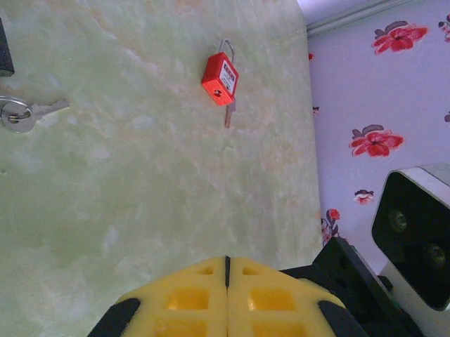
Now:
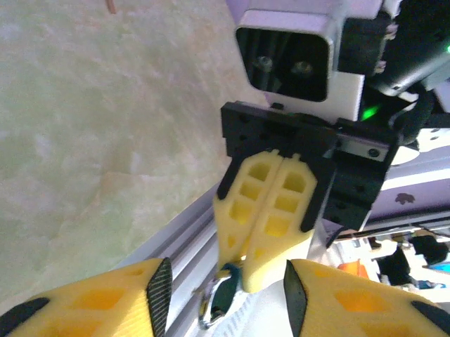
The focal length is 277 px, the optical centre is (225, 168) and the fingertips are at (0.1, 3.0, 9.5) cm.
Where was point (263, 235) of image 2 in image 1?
out of view
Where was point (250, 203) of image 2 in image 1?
out of view
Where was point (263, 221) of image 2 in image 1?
out of view
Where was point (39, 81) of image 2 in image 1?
[141, 171]
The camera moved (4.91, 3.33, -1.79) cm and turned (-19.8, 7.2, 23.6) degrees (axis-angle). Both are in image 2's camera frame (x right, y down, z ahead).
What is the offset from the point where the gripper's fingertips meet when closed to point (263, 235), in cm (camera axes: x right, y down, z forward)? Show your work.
In image 1: out of view, so can't triangulate
Depth by eye ≈ 12.6 cm
Right of the camera = (x − centre x) × depth ÷ focal length = (263 − 225) × 12.6 ÷ 277 = 1.7 cm
Down from the camera = (y − centre y) × depth ÷ focal length = (235 − 168) × 12.6 ÷ 277 = 3.0 cm
From the fingertips = (right, down, depth) − fingertips = (1.7, 3.0, 12.6) − (0.1, 3.0, 9.5) = (1.6, 0.0, 3.1) cm
Would closing now pinch that exact spot? no
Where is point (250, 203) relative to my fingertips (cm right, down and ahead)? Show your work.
In image 1: out of view, so can't triangulate
Depth by eye ≈ 13.6 cm
Right of the camera = (x − centre x) × depth ÷ focal length = (250 − 225) × 13.6 ÷ 277 = 1.2 cm
Down from the camera = (y − centre y) × depth ÷ focal length = (203 − 168) × 13.6 ÷ 277 = 1.7 cm
From the fingertips = (right, down, depth) − fingertips = (1.2, 1.7, 13.6) − (0.1, 3.0, 9.5) = (1.1, -1.3, 4.1) cm
Would closing now pinch that exact spot? no
